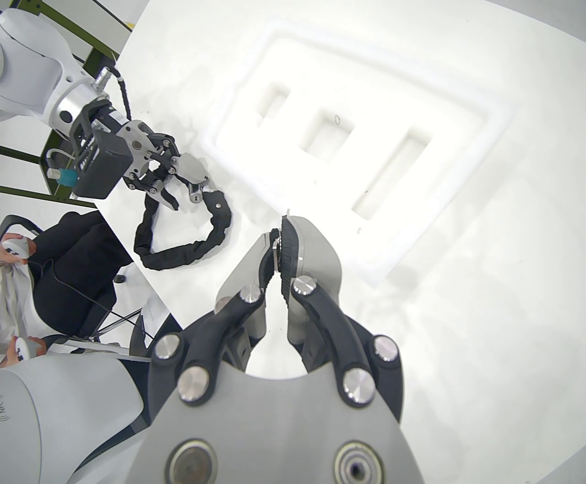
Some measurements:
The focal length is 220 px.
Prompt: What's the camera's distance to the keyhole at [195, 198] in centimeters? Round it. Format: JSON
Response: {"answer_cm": 33}

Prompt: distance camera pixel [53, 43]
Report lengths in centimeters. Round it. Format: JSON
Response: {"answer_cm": 21}

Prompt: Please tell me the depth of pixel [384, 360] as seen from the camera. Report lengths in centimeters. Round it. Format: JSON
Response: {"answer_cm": 7}

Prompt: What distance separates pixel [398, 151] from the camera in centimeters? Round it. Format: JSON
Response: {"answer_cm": 22}

